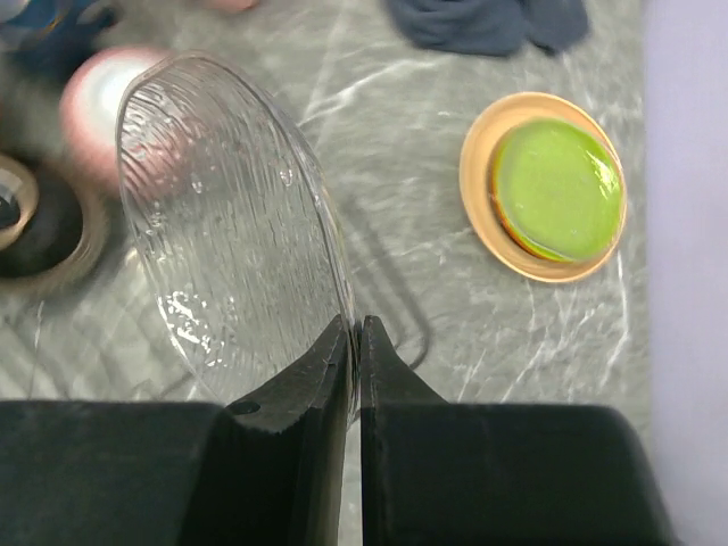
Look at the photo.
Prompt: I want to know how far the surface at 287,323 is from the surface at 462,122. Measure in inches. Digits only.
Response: 14

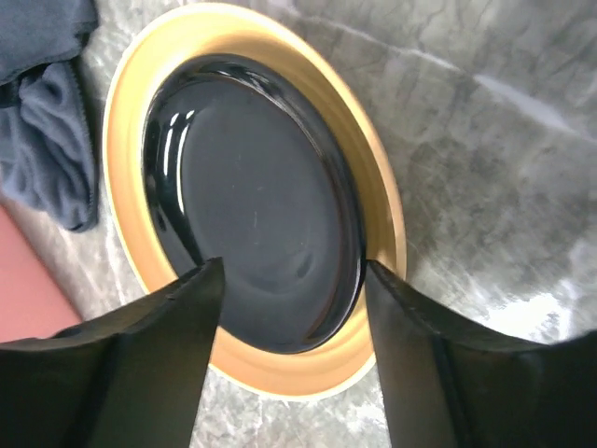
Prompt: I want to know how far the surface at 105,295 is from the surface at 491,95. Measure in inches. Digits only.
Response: 15

